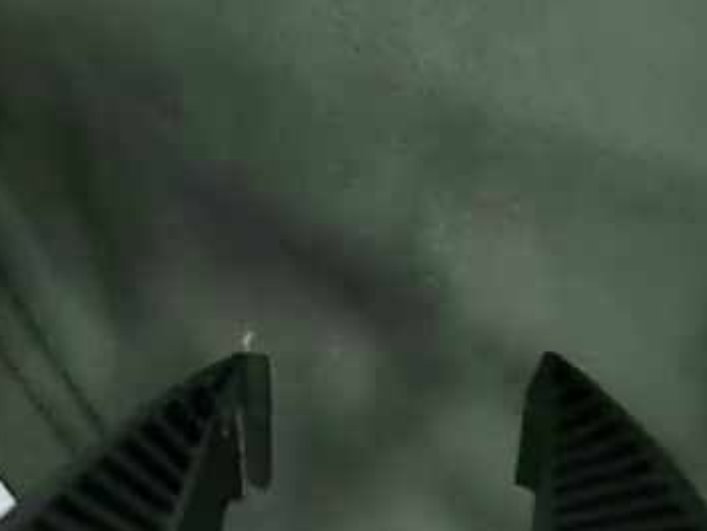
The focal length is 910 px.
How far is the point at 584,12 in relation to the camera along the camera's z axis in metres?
0.132

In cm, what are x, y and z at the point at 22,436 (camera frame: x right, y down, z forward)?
(-5.8, 3.0, 15.6)

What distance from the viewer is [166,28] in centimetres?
12.4

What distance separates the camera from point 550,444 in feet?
0.349

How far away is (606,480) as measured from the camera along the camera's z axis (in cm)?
10.0

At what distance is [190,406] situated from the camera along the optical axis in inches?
4.56

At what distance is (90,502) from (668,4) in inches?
4.07

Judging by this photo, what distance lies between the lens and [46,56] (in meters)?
0.126

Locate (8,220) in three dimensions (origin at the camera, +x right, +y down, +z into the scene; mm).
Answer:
(-55, -7, 141)

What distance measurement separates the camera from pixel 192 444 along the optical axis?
110 mm

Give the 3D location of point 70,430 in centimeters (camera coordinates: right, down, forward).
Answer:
(-4.9, 2.9, 15.6)

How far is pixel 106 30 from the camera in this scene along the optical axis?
0.407 ft

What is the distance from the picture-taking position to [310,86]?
13.0cm
